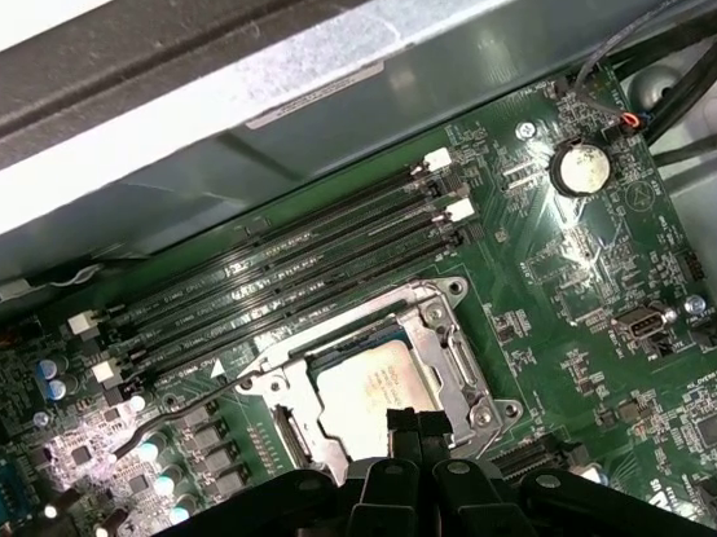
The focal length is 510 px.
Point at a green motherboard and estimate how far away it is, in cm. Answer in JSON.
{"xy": [526, 207], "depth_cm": 20.9}
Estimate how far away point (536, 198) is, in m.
0.21
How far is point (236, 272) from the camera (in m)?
0.21
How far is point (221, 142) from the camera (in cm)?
10.6
